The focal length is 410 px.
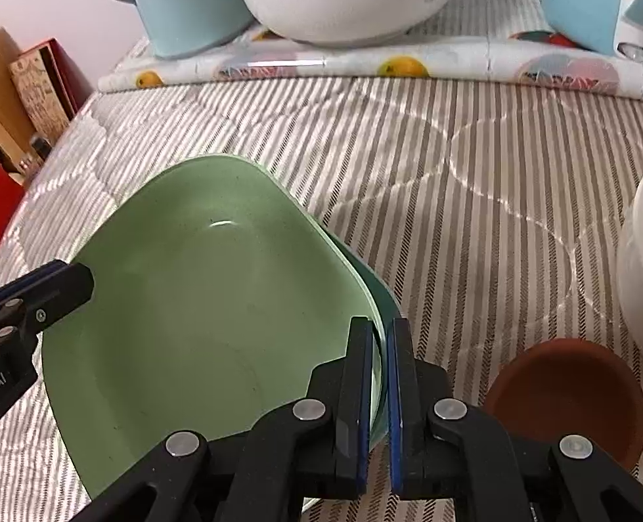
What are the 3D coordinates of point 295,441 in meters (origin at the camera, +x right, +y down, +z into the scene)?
(-0.006, 0.034, 0.070)

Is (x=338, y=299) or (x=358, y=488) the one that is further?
(x=338, y=299)

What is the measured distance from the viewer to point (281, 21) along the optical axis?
269mm

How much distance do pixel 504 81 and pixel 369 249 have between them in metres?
0.163

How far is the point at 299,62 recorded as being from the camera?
289 mm

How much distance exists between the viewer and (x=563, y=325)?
17.0 cm

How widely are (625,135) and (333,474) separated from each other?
0.281 metres

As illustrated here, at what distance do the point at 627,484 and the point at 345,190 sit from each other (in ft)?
0.700

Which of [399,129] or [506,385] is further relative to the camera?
[399,129]

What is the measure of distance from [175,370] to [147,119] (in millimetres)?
267

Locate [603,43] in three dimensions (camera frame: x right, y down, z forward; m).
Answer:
(0.219, -0.171, 0.228)

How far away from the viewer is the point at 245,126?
0.292m

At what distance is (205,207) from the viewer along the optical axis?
0.568 feet

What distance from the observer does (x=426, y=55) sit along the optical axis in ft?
0.839

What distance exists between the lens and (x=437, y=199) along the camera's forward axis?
22.1 centimetres

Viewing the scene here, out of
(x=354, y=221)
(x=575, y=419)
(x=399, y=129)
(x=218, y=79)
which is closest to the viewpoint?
(x=575, y=419)

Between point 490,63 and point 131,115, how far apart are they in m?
0.322

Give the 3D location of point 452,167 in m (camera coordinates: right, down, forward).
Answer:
(0.078, -0.057, 0.231)

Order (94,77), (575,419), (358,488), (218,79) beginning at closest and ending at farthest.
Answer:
(358,488), (575,419), (218,79), (94,77)

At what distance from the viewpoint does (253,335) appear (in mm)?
155

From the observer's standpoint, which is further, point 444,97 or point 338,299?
point 444,97

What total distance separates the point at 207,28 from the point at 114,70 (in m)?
0.135

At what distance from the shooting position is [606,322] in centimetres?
16.4
